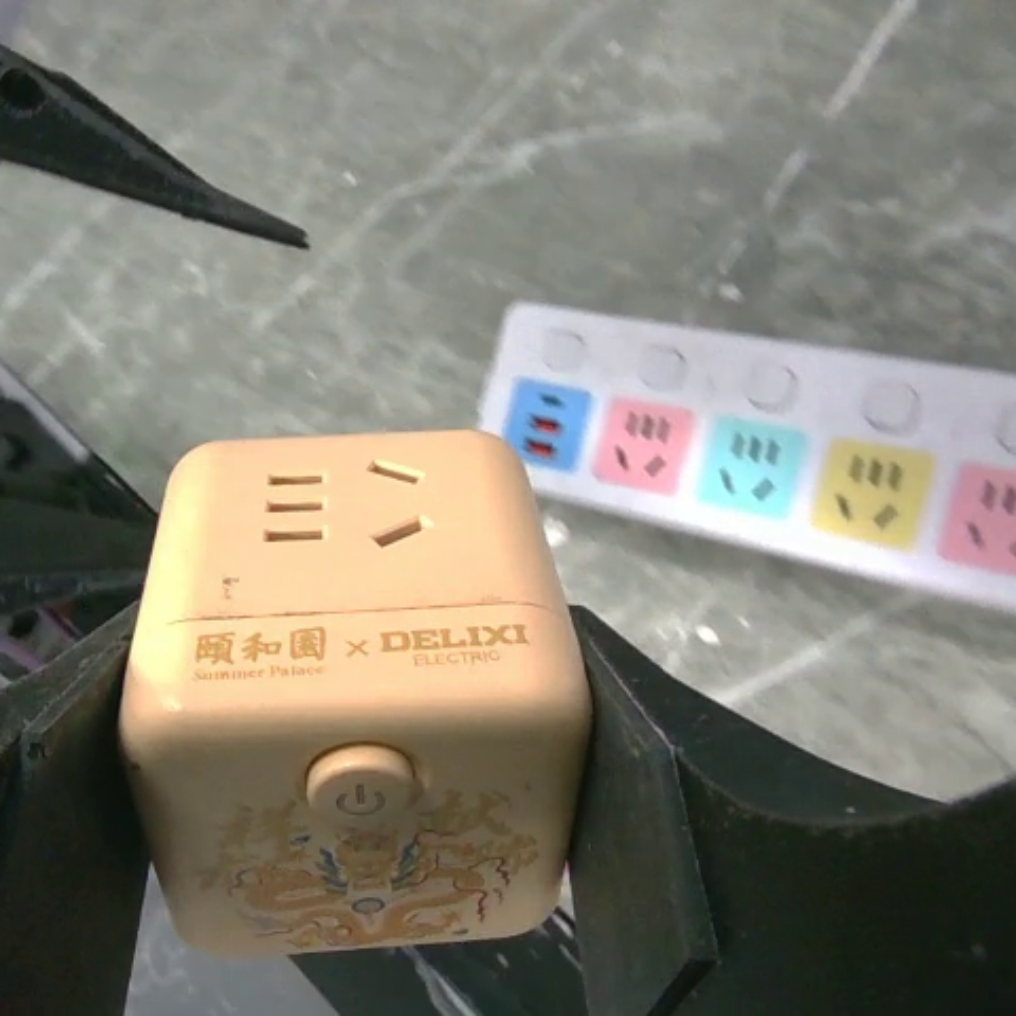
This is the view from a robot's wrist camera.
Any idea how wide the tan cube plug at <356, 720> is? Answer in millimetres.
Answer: Probably around 53mm.
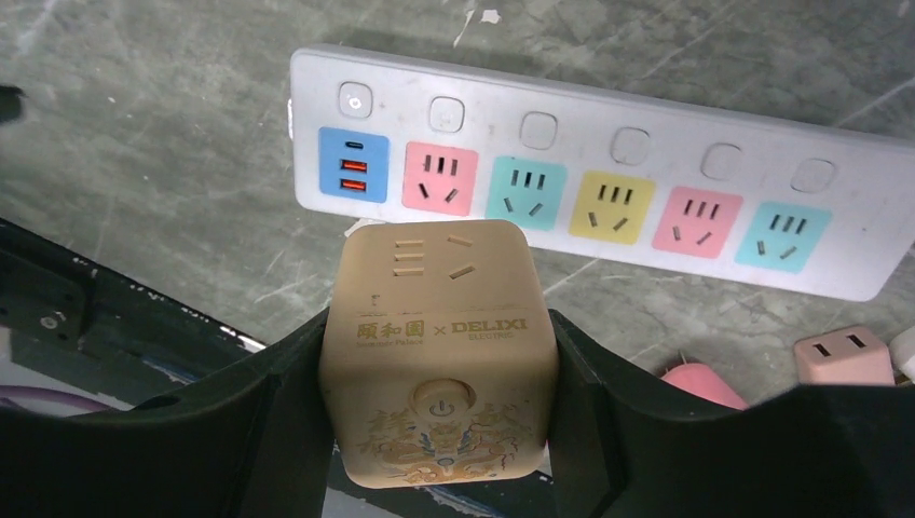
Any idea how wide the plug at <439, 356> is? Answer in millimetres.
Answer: Probably around 52mm.
